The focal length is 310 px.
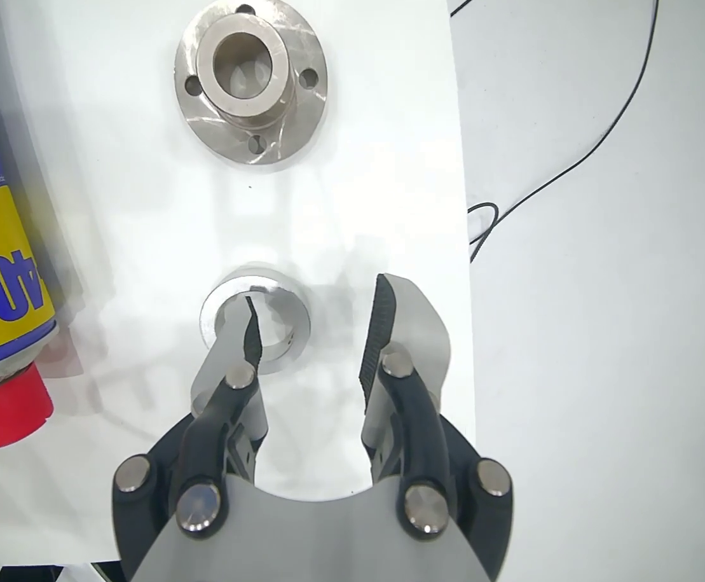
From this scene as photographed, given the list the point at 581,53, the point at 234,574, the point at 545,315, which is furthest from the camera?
the point at 545,315

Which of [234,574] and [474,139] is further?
[474,139]

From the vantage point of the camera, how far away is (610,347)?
0.865 metres

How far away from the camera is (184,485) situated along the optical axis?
6.5 cm

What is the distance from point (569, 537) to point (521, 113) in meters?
1.361

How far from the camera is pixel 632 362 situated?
0.892 meters

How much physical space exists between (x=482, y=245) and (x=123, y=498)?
2.515 feet

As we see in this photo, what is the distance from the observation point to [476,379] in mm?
839

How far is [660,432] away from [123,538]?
1442mm

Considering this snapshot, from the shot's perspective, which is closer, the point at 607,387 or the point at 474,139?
the point at 474,139

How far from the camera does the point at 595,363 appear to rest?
34.39 inches

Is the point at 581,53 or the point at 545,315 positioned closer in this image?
the point at 581,53

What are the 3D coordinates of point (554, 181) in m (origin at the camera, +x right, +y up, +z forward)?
(0.455, 0.242, 0.711)

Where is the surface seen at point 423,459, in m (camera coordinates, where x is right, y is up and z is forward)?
(0.016, -0.040, 0.075)

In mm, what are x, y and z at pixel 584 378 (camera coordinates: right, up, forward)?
(635, -244, 884)

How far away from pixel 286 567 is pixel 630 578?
6.485 feet

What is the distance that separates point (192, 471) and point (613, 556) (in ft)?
5.854

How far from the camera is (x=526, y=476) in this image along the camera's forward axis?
96.9cm

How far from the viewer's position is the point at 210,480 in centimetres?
6.6

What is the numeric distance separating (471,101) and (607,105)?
1.051 ft

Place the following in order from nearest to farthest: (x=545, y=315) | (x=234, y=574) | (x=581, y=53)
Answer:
(x=234, y=574) → (x=581, y=53) → (x=545, y=315)

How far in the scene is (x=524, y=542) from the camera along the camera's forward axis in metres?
1.066

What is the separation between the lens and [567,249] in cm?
76.3
